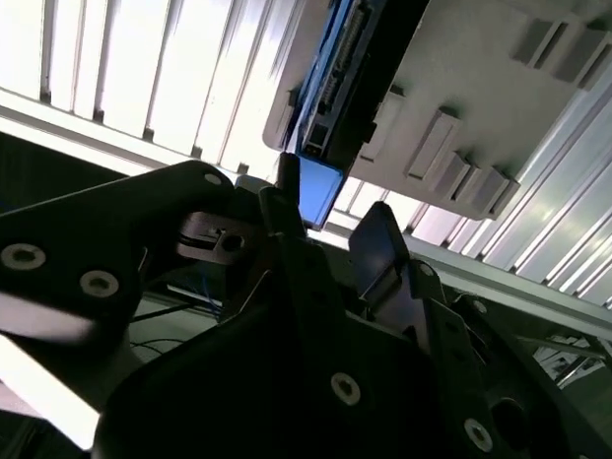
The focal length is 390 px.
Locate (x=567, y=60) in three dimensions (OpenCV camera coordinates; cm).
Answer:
(18.2, -11.8, 27.0)

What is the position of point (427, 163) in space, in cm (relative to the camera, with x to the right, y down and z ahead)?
(9.5, -5.2, 30.6)

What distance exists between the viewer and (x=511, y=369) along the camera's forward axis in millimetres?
99

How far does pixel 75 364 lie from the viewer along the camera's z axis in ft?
0.211

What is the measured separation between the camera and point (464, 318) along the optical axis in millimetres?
113

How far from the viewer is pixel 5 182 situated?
1.264 m

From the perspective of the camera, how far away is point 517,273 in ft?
1.258

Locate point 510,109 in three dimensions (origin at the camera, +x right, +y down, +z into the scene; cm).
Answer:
(15.5, -9.1, 29.3)

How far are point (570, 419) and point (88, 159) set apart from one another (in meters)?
0.349

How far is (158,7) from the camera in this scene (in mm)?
262

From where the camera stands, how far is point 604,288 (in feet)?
1.291

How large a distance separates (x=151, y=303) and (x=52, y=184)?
1.663 ft

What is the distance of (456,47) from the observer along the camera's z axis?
0.269 metres

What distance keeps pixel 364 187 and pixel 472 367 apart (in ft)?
0.853

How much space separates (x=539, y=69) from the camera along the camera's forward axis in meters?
0.258

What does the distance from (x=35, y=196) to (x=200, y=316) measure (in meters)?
0.684

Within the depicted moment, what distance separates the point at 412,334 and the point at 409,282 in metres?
0.019

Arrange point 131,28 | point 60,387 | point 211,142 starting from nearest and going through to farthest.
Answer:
1. point 60,387
2. point 131,28
3. point 211,142

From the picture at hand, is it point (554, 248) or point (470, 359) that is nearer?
point (470, 359)

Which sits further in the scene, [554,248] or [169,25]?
[554,248]

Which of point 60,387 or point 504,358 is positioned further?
point 504,358

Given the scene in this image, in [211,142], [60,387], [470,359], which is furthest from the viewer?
[211,142]
